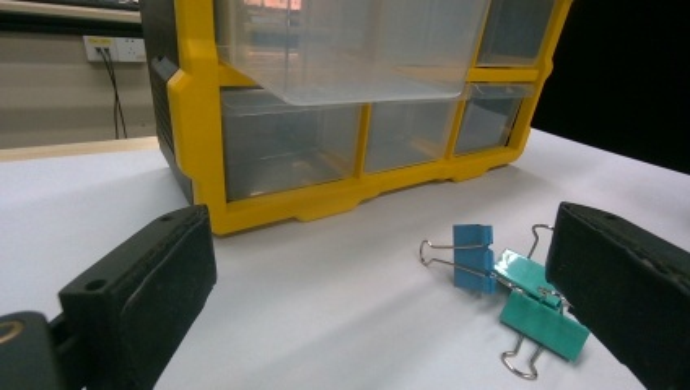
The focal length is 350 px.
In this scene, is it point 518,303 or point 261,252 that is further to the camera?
point 261,252

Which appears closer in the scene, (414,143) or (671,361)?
(671,361)

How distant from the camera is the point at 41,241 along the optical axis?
23.2cm

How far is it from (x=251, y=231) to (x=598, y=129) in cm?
87.2

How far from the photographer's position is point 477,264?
0.224m

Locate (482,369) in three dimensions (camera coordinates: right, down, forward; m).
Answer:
(0.072, 0.091, 0.183)

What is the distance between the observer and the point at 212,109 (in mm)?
206

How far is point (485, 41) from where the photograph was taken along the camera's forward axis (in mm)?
334

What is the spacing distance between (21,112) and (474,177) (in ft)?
4.350

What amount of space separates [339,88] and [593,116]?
88.5cm

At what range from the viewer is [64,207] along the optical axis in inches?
10.55

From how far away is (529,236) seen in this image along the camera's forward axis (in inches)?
12.13

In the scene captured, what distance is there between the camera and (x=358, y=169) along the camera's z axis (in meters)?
0.311

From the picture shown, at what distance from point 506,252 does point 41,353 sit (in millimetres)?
242

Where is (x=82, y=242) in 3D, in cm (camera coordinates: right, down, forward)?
(-17.7, 3.2, 23.5)

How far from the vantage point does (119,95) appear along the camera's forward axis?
3.875 ft

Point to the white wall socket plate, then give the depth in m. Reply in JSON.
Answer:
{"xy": [114, 49], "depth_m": 1.105}

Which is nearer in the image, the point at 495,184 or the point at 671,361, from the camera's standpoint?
the point at 671,361
